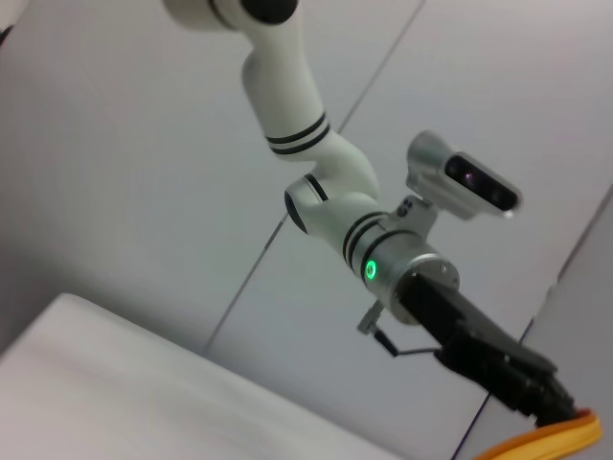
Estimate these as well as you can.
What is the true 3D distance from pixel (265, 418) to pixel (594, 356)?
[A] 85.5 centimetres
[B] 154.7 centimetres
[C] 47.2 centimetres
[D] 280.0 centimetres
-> [C] 47.2 centimetres
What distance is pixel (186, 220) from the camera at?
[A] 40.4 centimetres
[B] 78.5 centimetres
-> [B] 78.5 centimetres
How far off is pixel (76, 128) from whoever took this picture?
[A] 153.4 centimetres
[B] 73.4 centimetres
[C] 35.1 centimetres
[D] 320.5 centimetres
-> [B] 73.4 centimetres
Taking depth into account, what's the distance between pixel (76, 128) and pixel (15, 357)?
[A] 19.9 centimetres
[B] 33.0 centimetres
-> [B] 33.0 centimetres
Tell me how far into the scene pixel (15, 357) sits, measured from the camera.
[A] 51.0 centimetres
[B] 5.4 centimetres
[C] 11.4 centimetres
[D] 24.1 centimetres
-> [A] 51.0 centimetres
